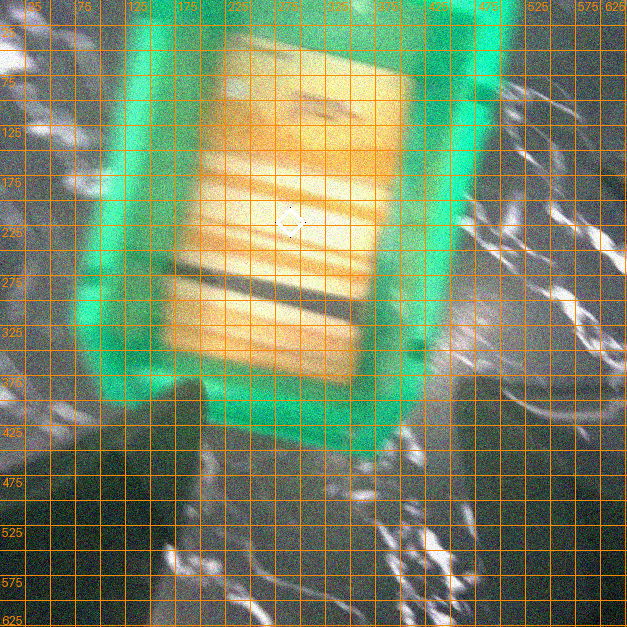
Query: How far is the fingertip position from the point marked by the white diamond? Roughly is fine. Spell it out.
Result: five inches
